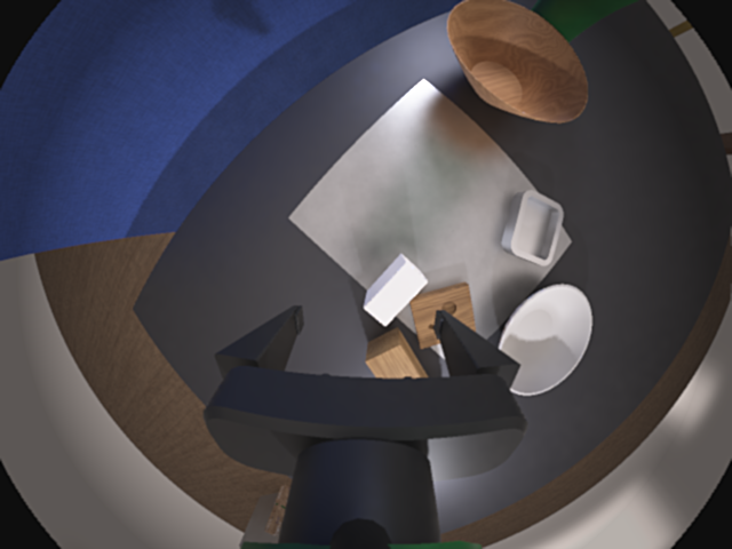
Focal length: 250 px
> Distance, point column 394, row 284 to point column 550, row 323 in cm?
25.9
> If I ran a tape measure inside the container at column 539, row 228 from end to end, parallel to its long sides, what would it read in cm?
6.8
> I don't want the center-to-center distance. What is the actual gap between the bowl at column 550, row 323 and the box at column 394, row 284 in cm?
11.9
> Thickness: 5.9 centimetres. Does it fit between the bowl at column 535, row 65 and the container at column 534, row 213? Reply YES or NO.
YES.
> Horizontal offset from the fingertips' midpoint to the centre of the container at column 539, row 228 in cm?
21.4
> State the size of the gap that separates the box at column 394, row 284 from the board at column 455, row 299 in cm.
1.4
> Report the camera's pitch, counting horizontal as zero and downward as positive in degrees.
78
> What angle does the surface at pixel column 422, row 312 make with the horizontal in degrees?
0
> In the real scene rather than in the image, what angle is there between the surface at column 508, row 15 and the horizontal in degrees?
62
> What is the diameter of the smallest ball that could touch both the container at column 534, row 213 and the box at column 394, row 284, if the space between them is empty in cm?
11.3
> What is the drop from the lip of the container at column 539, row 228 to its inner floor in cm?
1.8
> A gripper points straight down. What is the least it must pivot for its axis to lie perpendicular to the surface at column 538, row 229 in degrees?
0
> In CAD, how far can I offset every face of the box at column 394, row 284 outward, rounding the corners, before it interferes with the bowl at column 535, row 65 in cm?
18.4
